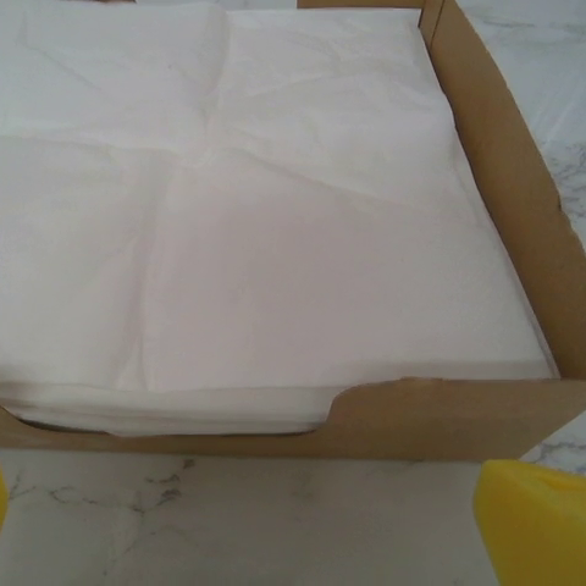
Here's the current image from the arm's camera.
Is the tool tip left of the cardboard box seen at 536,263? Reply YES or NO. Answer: YES
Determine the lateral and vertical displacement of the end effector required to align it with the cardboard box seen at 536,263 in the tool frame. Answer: 86 millimeters to the right; 21 millimeters up
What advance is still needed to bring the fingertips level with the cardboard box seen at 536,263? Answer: 62 millimeters
